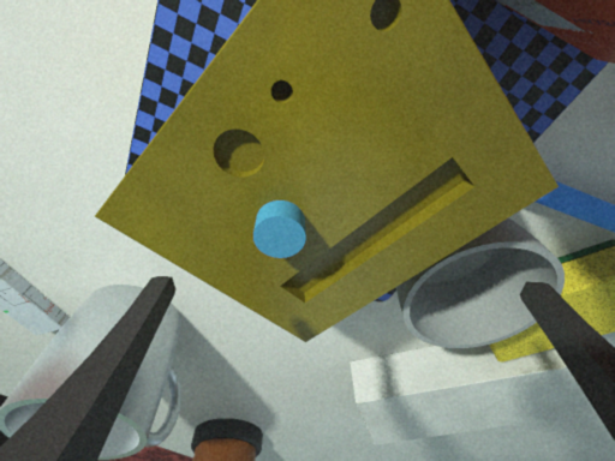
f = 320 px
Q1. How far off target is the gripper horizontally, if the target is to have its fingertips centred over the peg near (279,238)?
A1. About 23 millimetres

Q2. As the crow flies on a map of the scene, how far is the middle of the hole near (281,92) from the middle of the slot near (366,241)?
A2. About 72 millimetres

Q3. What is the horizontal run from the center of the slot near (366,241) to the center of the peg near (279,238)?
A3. About 40 millimetres

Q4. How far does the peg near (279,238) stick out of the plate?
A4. About 12 millimetres

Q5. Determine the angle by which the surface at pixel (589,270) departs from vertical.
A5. About 0 deg

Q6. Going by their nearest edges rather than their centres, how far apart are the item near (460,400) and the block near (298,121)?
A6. About 152 millimetres

